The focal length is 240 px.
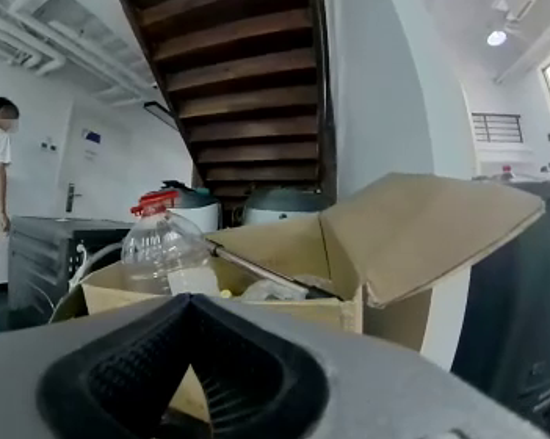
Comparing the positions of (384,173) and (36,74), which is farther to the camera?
(36,74)

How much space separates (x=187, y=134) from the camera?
1.936 meters

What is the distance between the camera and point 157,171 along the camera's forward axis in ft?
10.813

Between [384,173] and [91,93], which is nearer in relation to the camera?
[384,173]

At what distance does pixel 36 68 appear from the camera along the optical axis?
117.4 centimetres

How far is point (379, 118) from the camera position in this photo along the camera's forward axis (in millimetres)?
875

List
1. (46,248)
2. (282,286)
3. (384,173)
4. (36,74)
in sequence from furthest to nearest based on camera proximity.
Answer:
(36,74), (384,173), (46,248), (282,286)

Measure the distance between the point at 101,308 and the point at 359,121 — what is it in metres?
1.339

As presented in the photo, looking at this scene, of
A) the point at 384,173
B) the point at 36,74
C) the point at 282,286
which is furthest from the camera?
the point at 36,74

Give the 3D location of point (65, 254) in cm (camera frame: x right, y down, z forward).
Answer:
(-63.7, 13.9, 55.0)

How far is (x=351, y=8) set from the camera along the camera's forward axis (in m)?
0.918

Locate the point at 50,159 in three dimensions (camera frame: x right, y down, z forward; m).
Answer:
(-2.199, -0.559, 1.603)

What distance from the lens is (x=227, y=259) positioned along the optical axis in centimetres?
65.6

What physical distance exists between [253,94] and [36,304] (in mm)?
1852

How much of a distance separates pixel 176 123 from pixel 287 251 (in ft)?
5.209

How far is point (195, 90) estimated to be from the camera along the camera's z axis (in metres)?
1.590

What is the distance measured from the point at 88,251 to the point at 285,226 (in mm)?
676

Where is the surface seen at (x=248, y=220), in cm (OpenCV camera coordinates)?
(-14.8, 0.6, 136.0)

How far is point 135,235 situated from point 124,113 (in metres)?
2.910

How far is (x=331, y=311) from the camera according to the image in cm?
28.7

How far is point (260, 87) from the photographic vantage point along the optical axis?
165.1 cm

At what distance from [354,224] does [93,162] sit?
285.4cm

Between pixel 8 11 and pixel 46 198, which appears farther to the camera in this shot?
pixel 46 198
